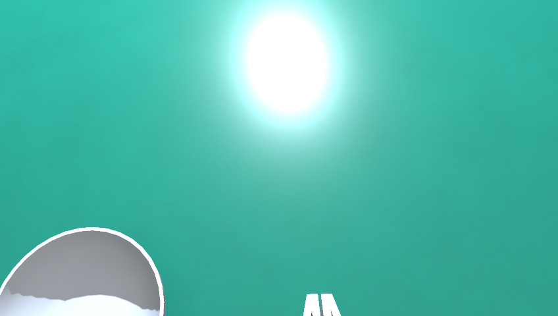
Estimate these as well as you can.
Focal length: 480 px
Tell me the gap between the fingertips and pixel (104, 158).
a) 9.4cm
b) 4.5cm
c) 19.6cm
d) 41.2cm
d)
Determine the axial distance between the fingertips and pixel (70, 180).
a) 8.7cm
b) 31.9cm
c) 16.6cm
b)
Is the fingertip distance to pixel (208, 51) shorter than 100cm?
a) No
b) Yes
b)
